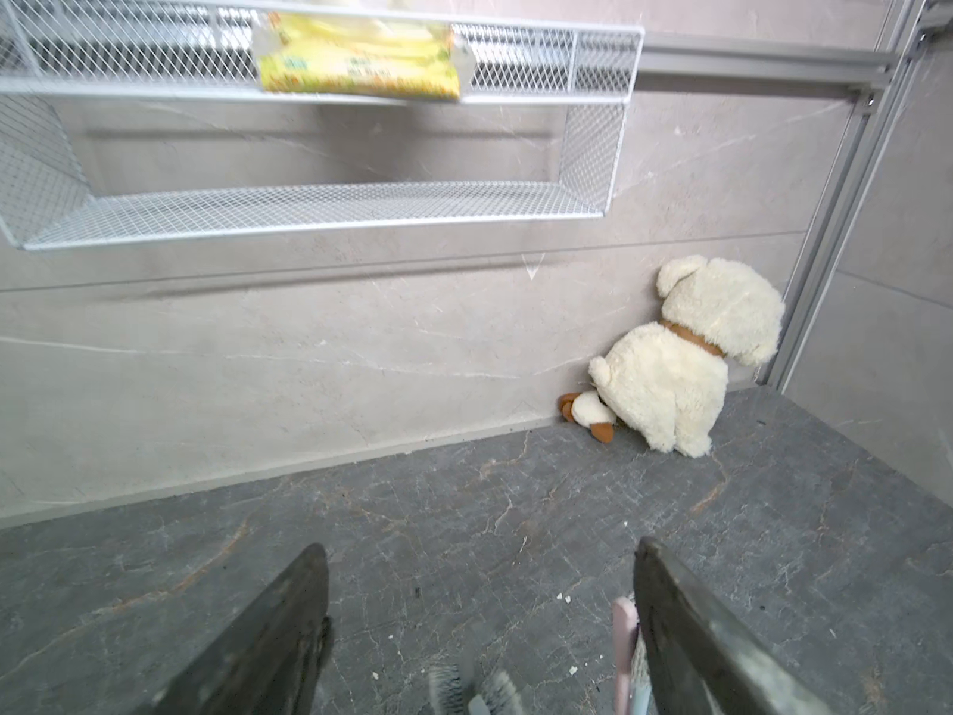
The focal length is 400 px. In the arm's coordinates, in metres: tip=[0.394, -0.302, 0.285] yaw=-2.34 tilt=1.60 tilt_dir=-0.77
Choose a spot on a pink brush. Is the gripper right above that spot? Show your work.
Pink brush: pixel (627, 631)
Going straight down, the gripper lands: below the picture
Offset right in the picture ≈ 0.066 m
Offset up in the picture ≈ 0.041 m
Picture right, in the arm's axes = (cos(yaw), sin(yaw)) = (cos(-2.34), sin(-2.34)) = (-0.696, -0.718)
Picture up, in the arm's axes = (-sin(yaw), cos(yaw)) = (0.718, -0.696)
Move = offset right × picture right + offset up × picture up = 0.066 × (-0.696, -0.718) + 0.041 × (0.718, -0.696) = (-0.016, -0.076) m
Target = tip + move = (0.394, -0.302) + (-0.016, -0.076) = (0.378, -0.378) m
Length of the move = √((-0.016)² + (-0.076)²) = 0.078 m
Lined up (within 0.02 m)? 0.078 ≥ 0.02, so no
